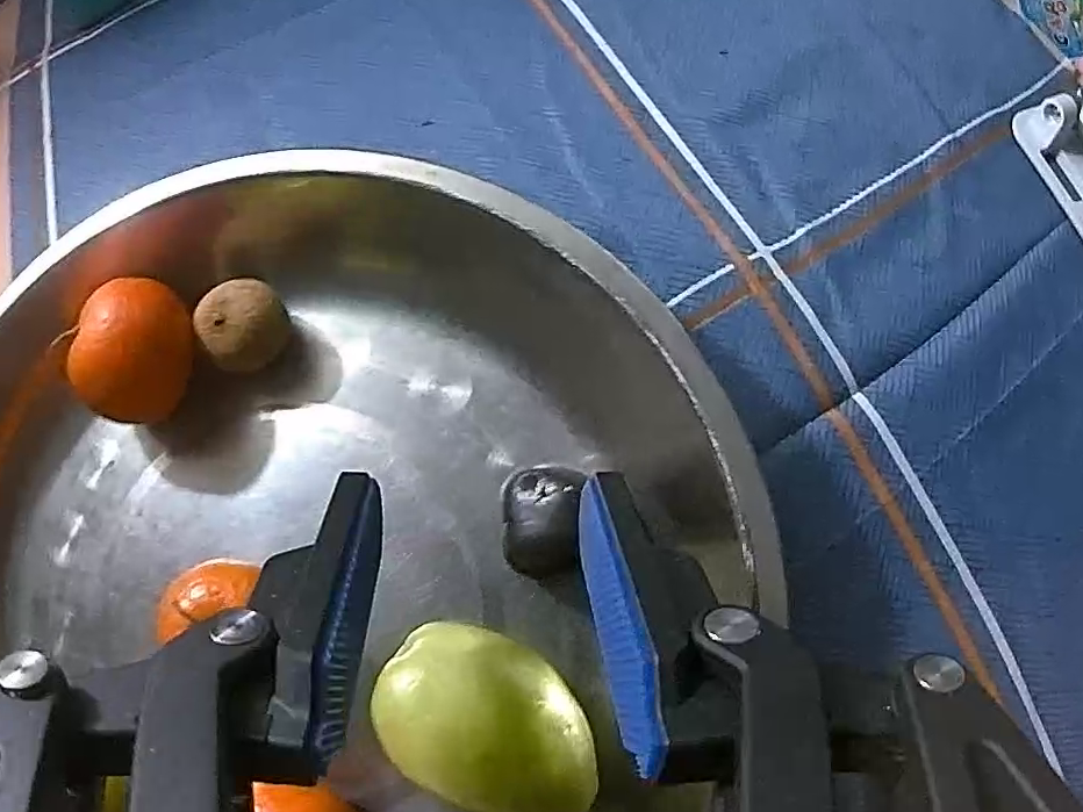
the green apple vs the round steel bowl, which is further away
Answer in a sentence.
The more distant is the round steel bowl.

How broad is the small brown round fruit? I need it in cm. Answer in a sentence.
It measures about 2.5cm.

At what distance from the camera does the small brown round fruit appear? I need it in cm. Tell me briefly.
Close to 17.7cm.

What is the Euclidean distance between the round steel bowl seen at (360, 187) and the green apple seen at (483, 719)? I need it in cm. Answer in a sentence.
That's roughly 12.9cm.

